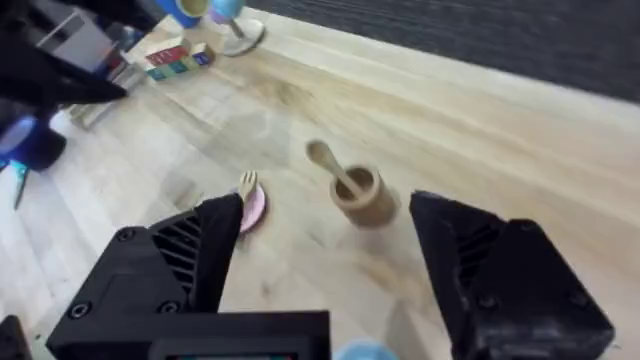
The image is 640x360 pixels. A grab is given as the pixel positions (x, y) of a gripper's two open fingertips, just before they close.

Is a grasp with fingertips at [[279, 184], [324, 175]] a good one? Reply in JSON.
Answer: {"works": false, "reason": "slips"}

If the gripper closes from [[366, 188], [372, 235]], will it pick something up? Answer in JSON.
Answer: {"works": false, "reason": "finger_hits_object"}

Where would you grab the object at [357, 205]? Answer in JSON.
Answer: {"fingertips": [[323, 179], [331, 142]]}

